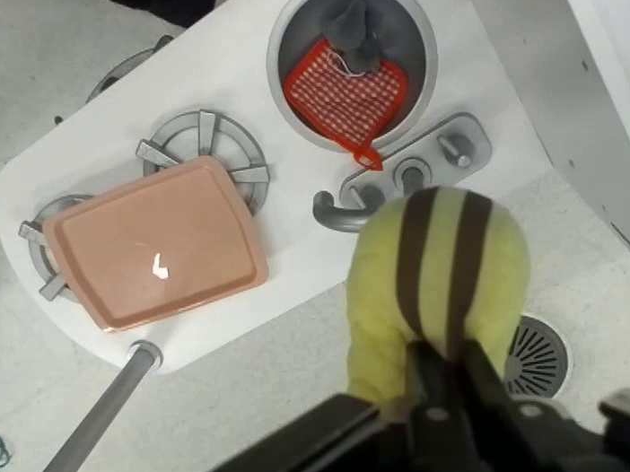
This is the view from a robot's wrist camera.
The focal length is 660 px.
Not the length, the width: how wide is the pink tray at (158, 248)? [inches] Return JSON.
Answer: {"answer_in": 5.9}
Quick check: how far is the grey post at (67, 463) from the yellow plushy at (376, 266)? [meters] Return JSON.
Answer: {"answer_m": 0.535}
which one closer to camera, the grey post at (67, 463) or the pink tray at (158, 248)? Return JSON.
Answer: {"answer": "grey post"}
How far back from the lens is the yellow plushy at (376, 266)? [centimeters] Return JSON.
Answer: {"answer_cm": 17.0}
